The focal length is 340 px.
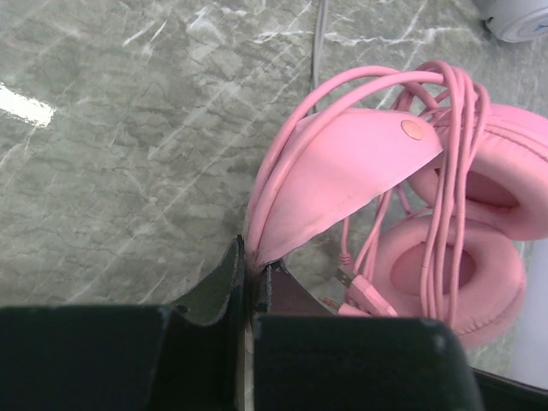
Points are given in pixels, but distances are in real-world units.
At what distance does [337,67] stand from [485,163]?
0.487ft

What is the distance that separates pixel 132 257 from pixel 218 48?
143 mm

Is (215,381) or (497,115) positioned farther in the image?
(497,115)

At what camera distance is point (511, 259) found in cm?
20.1

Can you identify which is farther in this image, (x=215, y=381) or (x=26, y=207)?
(x=26, y=207)

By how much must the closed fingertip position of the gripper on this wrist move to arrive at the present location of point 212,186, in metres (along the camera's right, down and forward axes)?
(-0.034, -0.032, 0.071)

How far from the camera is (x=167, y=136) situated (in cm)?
20.2

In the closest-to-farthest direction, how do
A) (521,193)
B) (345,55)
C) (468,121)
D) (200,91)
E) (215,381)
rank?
(215,381) < (468,121) < (521,193) < (200,91) < (345,55)

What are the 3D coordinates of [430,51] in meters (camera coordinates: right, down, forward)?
(0.163, -0.161, 0.343)

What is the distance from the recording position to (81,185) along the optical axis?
0.587 ft

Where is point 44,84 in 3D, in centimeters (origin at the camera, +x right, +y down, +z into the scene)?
(-11.5, -6.2, 16.7)

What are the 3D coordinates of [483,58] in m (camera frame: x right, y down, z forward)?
(0.257, -0.182, 0.404)

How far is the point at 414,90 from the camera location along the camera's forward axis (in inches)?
6.59

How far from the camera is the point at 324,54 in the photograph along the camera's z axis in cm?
26.6

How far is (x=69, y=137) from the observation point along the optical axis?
0.573 feet

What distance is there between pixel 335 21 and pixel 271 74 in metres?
0.082

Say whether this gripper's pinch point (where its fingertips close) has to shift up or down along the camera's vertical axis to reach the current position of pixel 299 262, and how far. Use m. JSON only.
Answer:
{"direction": "down", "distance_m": 0.025}

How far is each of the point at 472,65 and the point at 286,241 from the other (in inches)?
15.72

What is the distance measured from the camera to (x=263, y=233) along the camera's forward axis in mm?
124

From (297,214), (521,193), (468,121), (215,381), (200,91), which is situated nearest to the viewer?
(215,381)

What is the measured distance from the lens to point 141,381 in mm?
30

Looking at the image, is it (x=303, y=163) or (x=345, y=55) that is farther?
(x=345, y=55)

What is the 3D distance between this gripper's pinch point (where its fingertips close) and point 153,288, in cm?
9.1

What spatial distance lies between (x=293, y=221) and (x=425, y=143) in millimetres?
75

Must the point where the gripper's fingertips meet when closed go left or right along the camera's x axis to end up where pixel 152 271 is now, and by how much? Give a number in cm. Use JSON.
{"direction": "left", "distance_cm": 6.7}

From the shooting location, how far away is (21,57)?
16.2cm

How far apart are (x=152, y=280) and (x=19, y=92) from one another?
0.392 feet
